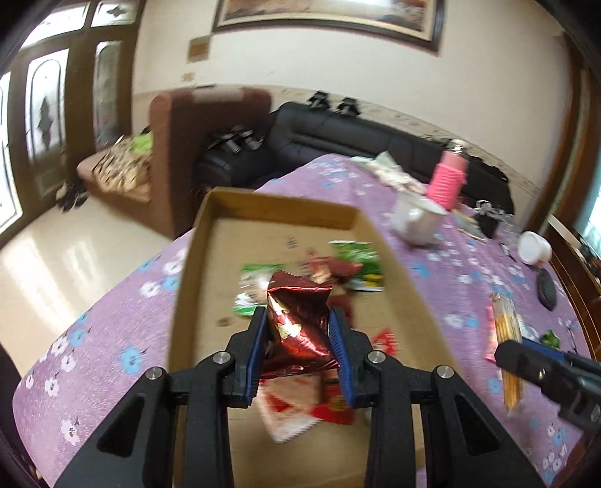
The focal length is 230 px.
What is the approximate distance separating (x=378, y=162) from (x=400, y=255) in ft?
1.266

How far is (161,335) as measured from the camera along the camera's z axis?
0.152 metres

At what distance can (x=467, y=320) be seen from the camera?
0.228 meters

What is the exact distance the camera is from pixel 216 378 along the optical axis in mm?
67

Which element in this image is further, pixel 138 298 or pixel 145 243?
pixel 145 243

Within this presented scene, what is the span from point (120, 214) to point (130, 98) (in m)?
1.821

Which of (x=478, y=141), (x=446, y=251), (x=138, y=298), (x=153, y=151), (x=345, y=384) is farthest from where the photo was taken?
(x=478, y=141)

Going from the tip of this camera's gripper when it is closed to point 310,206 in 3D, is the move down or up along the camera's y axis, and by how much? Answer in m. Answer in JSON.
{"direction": "up", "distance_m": 0.095}

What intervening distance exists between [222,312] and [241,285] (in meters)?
0.035

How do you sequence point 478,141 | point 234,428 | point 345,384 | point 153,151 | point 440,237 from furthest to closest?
1. point 478,141
2. point 153,151
3. point 440,237
4. point 234,428
5. point 345,384

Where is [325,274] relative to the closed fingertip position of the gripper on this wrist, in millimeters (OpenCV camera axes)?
(23, -16, 65)

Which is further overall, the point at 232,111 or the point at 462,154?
the point at 232,111

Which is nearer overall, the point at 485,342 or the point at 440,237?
the point at 485,342

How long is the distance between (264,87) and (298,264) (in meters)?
1.889

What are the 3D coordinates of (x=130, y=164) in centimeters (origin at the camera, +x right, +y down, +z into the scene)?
(-119.9, -62.6, 123.5)

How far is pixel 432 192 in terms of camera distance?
510 millimetres

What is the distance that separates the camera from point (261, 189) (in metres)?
0.380

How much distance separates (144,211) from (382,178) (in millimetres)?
1468

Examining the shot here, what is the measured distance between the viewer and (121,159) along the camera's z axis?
132.5cm

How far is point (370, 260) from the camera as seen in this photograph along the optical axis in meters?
0.237

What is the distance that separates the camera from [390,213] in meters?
0.415

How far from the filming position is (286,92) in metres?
1.502

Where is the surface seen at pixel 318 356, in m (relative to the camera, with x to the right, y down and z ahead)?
(0.009, 0.046, 0.095)

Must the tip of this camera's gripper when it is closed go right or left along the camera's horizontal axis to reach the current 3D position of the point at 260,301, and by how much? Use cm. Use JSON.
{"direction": "left", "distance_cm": 3.2}

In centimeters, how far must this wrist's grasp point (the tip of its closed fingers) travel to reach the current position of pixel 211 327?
8.5

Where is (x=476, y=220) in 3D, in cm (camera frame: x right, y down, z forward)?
(47.7, -8.5, 48.3)

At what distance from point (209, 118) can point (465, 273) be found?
134.9 centimetres
